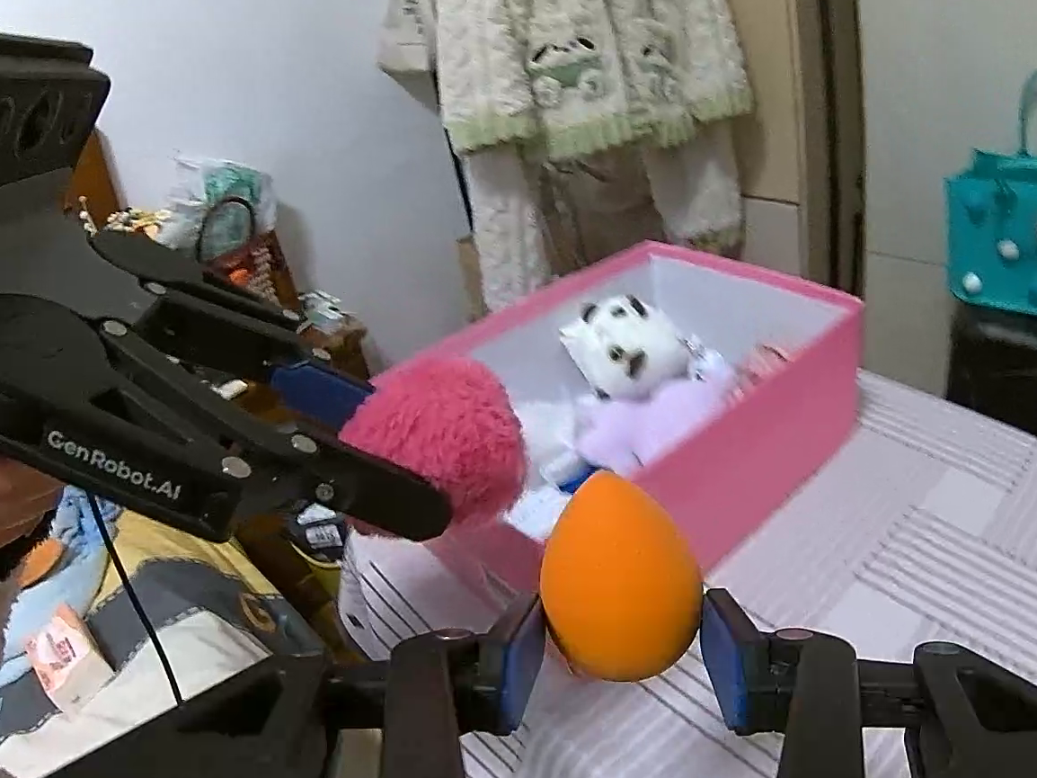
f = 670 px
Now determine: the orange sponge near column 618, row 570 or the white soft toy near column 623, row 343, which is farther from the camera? the white soft toy
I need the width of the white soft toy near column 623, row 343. 7.0 centimetres
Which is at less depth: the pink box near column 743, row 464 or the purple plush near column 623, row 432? the pink box
